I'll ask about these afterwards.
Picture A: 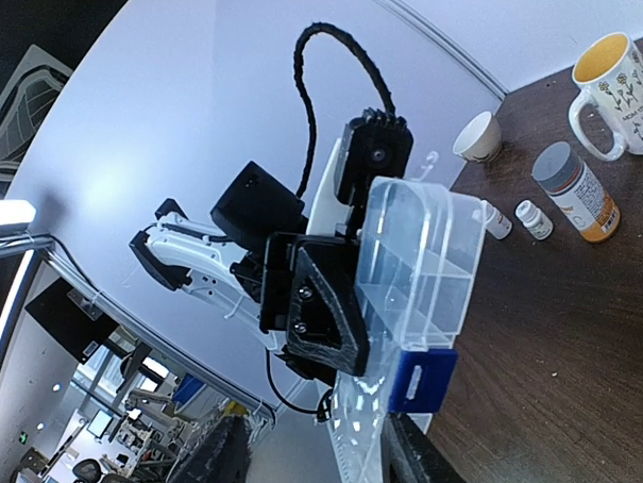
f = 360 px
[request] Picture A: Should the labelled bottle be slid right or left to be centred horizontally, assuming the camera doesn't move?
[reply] Left.
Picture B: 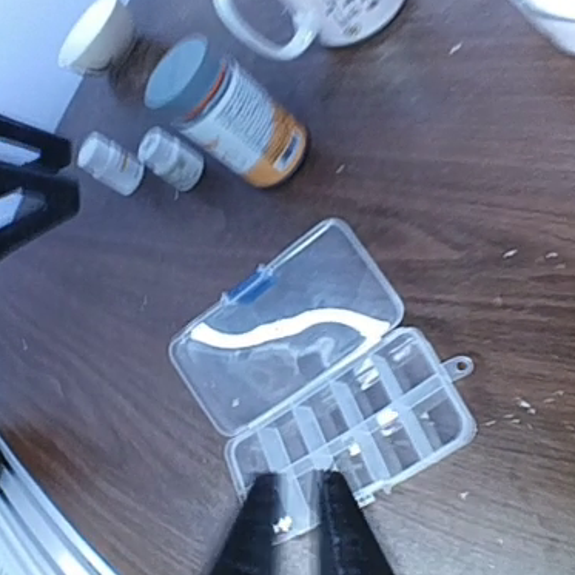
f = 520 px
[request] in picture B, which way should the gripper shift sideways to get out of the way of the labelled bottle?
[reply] Right.
